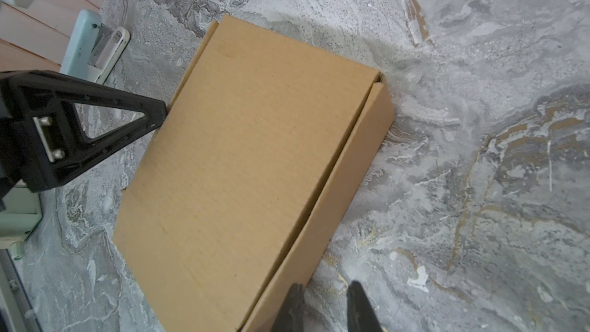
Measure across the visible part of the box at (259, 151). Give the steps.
True size ≈ 17.9 cm
Edge pixels: (166, 331), (314, 47)
Apparent size = √((314 − 166)² + (331 − 47)²) = 320 px
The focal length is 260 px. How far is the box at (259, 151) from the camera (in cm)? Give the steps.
Depth = focal length × true size ÷ apparent size = 260 × 17.9 ÷ 320 = 14.5 cm
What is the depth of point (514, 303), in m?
0.14
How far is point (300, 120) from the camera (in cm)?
14.7
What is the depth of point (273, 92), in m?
0.16
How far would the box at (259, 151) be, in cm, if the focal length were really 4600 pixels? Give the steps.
Depth = focal length × true size ÷ apparent size = 4600 × 17.9 ÷ 320 = 257.3 cm
